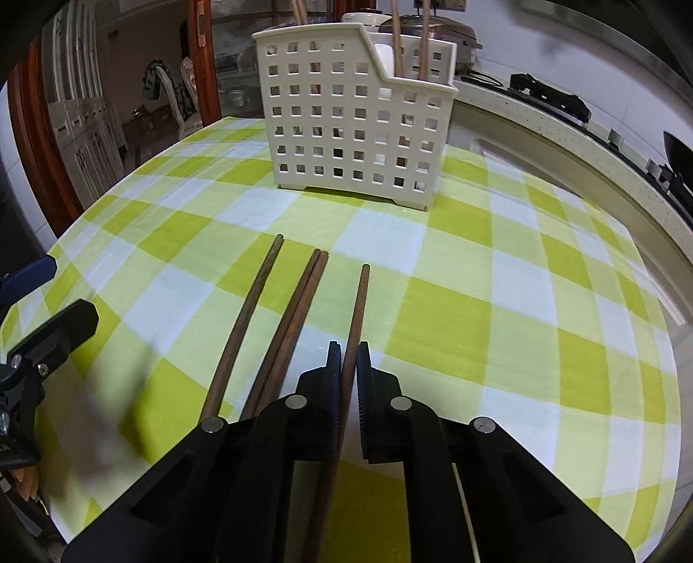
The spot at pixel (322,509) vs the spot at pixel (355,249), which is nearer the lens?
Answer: the spot at pixel (322,509)
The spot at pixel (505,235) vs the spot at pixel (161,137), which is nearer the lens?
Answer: the spot at pixel (505,235)
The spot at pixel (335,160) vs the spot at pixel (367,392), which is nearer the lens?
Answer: the spot at pixel (367,392)
